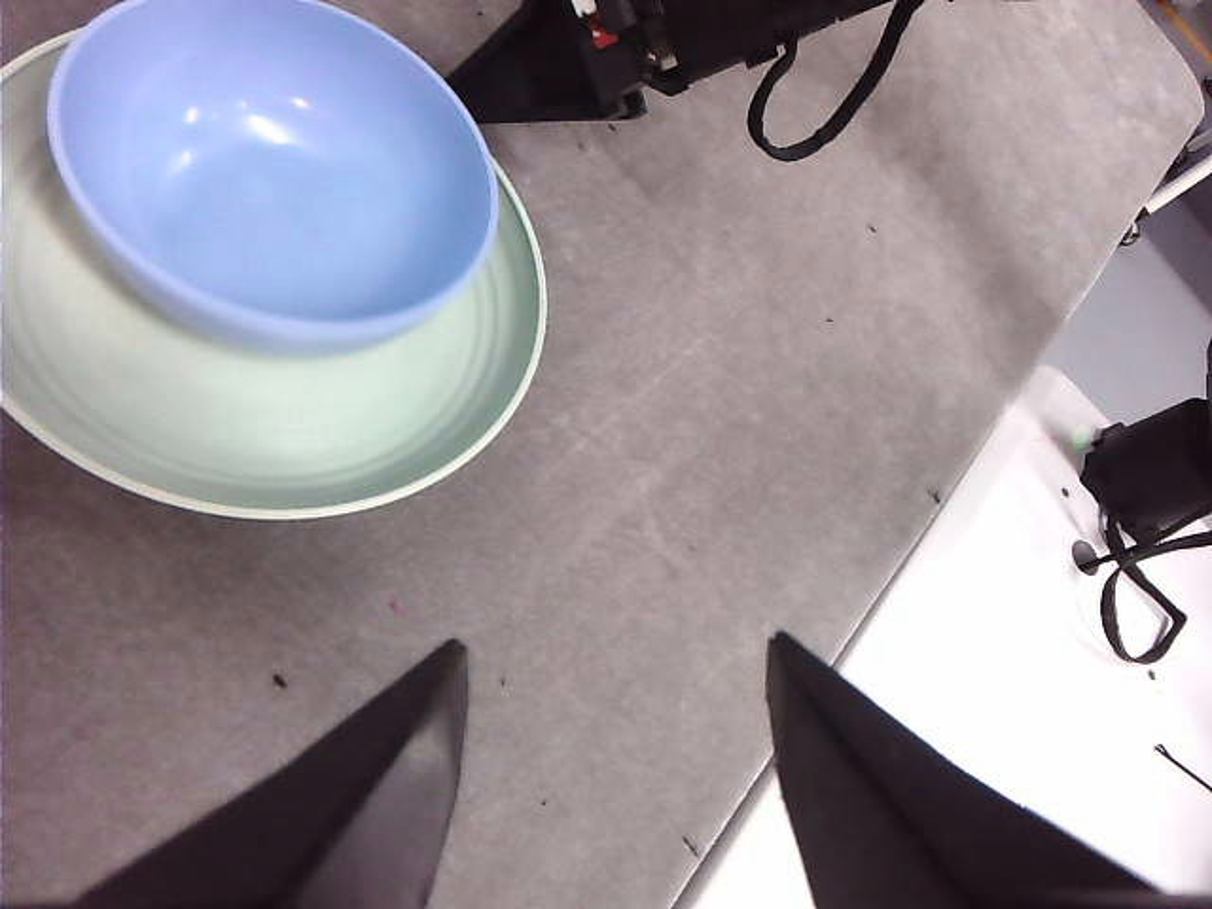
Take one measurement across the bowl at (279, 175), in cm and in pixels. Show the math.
Real size ≈ 13.3 cm
Opposite edges: (61, 176), (493, 176)
Size in the image = 493 - 61 = 432 px
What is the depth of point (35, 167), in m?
0.269
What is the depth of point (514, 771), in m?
0.302
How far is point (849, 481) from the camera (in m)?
0.422
